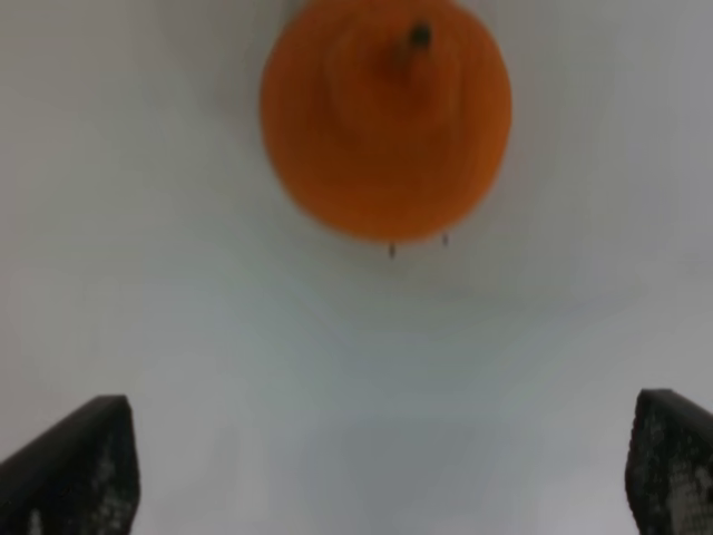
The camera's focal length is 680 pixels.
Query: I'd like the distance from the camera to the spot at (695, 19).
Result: Looks like 10.3 in.
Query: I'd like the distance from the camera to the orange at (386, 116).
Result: Looks like 9.1 in.
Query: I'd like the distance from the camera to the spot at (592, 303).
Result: Looks like 10.5 in.
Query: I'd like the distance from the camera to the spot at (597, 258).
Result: Looks like 10.5 in.
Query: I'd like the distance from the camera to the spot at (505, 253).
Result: Looks like 10.5 in.
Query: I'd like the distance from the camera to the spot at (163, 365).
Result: Looks like 10.7 in.
